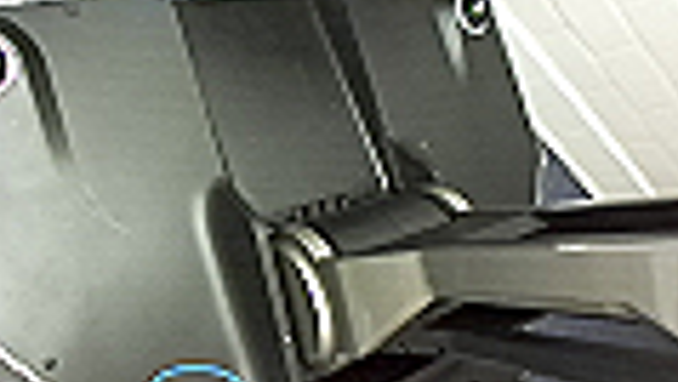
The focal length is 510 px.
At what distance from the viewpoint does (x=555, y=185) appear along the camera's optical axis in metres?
1.222

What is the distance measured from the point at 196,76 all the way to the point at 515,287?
366 mm

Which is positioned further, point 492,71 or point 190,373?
point 492,71

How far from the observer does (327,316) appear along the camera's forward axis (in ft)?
1.238

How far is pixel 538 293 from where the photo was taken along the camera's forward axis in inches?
10.19

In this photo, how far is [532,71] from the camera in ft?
3.546

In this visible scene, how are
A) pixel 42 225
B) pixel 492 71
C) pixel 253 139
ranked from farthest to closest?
pixel 492 71 > pixel 253 139 > pixel 42 225

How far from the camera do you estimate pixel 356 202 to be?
0.546 meters

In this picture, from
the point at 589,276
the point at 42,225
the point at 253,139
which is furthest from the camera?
the point at 253,139

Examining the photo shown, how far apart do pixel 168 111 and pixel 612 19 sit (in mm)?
797

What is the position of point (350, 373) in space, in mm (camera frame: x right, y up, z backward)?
(11, -177, -488)

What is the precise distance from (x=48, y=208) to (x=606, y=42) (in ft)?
3.095

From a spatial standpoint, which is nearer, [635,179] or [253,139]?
[253,139]

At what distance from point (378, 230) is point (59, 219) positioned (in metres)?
0.252

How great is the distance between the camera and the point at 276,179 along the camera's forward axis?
0.508 m

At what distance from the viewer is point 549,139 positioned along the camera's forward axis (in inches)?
47.39

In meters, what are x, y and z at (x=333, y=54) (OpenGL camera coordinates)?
(-0.008, 0.154, -0.593)

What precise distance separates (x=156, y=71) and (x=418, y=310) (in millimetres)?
302

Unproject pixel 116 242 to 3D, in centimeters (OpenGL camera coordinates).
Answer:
(-17.9, -4.1, -39.2)

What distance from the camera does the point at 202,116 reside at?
1.493 ft

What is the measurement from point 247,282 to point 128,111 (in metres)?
0.177

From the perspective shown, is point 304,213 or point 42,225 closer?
point 42,225

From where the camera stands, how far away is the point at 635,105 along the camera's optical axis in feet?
3.436
